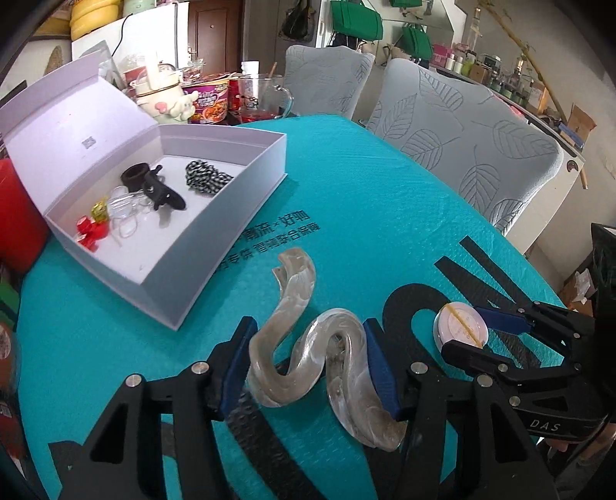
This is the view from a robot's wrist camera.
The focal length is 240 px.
Operator: Which object has the greater depth, the spot at (x=493, y=312) or the spot at (x=481, y=232)? Format: JSON
Robot: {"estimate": "spot at (x=481, y=232)"}
Operator: Give an estimate of the distance between the spot at (x=493, y=312) and the spot at (x=426, y=287). [inches] A rough figure will do. Format: JSON
Robot: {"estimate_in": 3}
Operator: Which object has the greater depth, the spot at (x=291, y=66) or the spot at (x=426, y=287)? Format: JSON
Robot: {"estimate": "spot at (x=291, y=66)"}
Operator: Please estimate how far the spot at (x=422, y=84) lies from the spot at (x=311, y=306). [inches] A rough figure will do. Format: JSON
Robot: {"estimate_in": 21}
Operator: The spot at (x=167, y=361) vs the spot at (x=422, y=84): is the first one nearer the camera? Format: JSON
Robot: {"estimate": true}
